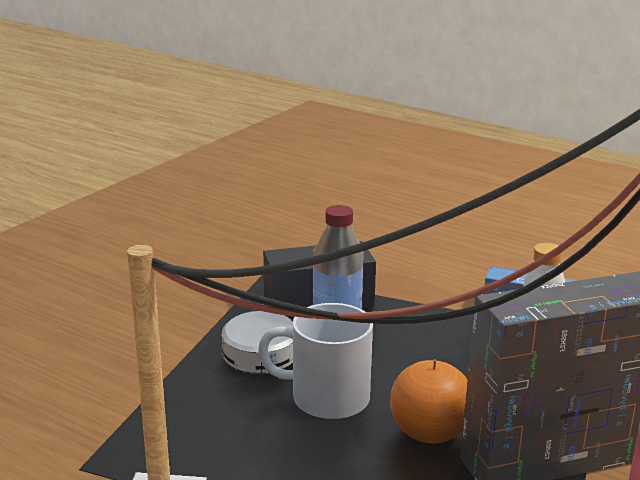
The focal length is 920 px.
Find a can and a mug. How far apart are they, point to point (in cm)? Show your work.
Can: at (248, 342), depth ≈ 99.6 cm
Mug: at (326, 365), depth ≈ 90.6 cm
Offset in the image plane ≈ 8.4 cm
Depth offset = 99.6 − 90.6 = 9.0 cm
Total distance = √(offset in the image plane² + depth offset²) = √(8.4² + 9.0²) = 12.3 cm
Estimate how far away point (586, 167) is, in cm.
158.2
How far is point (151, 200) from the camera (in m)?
1.435
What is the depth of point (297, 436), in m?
0.907
